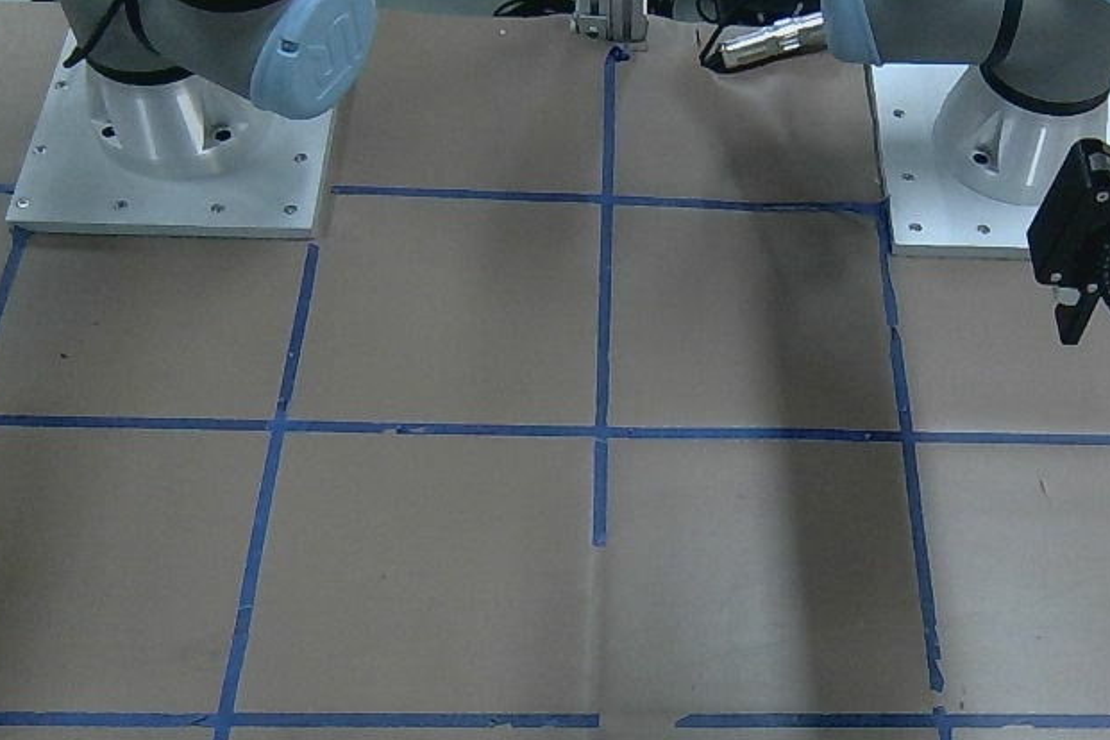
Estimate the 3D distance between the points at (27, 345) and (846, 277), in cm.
66.6
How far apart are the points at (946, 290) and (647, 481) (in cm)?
31.8
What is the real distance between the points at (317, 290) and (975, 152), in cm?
57.6
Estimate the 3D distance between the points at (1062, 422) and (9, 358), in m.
0.836
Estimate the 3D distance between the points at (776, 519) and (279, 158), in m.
0.551
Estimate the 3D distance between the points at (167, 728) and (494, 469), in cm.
29.3
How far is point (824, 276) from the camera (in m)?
1.058
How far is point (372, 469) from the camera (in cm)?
94.4
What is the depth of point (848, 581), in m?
0.913
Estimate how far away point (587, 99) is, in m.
1.152
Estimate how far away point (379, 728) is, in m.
0.844
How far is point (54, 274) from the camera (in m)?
1.032
